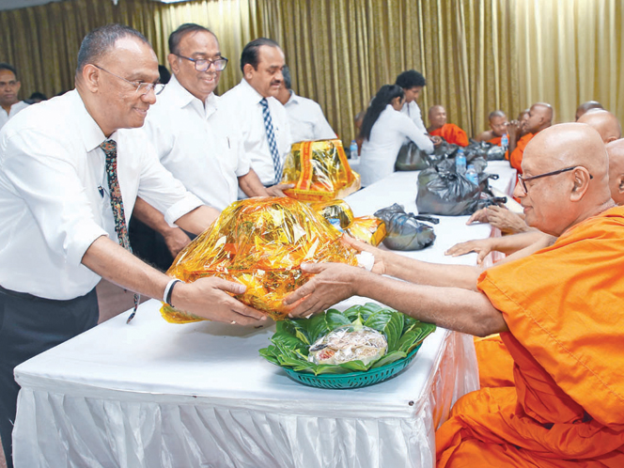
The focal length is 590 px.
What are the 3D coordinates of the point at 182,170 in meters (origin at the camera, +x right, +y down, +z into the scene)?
(-0.56, -0.28, 2.56)

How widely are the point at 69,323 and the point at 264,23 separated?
8.12 metres

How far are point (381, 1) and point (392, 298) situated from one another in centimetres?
788

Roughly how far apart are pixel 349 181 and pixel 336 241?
119 cm

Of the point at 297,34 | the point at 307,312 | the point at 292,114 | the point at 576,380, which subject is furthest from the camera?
the point at 297,34

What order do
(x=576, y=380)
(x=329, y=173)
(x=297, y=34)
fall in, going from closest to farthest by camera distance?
(x=576, y=380) < (x=329, y=173) < (x=297, y=34)

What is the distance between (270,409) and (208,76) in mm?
1780

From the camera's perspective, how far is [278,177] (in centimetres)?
353

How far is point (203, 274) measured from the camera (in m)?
1.28

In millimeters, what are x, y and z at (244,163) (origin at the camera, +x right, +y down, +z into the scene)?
(-337, -356, 2946)

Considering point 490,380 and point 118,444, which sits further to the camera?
point 490,380

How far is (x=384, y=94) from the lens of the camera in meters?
4.92

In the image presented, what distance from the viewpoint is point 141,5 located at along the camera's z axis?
9.33 meters

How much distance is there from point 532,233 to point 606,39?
21.3 feet

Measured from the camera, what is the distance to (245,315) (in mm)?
1231

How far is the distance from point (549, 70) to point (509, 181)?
4587 mm

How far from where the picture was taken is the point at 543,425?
123 centimetres

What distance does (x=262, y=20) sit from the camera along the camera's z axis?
8983 millimetres

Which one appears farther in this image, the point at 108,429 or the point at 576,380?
the point at 108,429

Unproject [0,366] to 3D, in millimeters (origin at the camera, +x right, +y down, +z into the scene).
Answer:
(-848, 359, 1605)

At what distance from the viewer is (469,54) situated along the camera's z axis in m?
8.00

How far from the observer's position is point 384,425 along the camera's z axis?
3.44 ft

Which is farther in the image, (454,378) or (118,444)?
(454,378)
